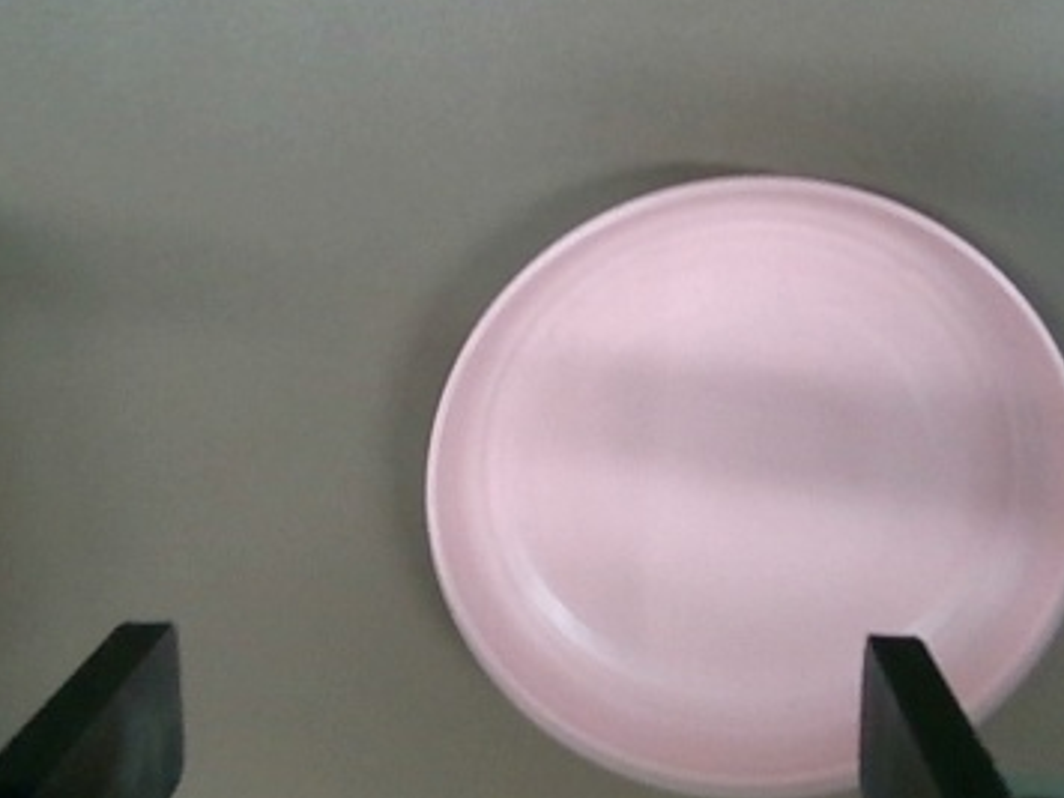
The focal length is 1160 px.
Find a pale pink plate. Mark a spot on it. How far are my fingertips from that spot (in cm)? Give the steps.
Where the fingertips would meet: at (522, 696), depth ≈ 16.4 cm
Pale pink plate: at (757, 482), depth ≈ 37.2 cm
Ahead = object depth - fingertip depth = 37.2 - 16.4 = 20.8 cm
Right of the fingertips ≈ 6.2 cm
Down from the fingertips ≈ 1.0 cm
Straight-line distance = √(ahead² + right² + down²) = √(20.8² + 6.2² + 1.0²) = 21.7 cm
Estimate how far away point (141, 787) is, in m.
0.138
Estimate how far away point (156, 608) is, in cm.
38.9
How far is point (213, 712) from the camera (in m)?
0.397
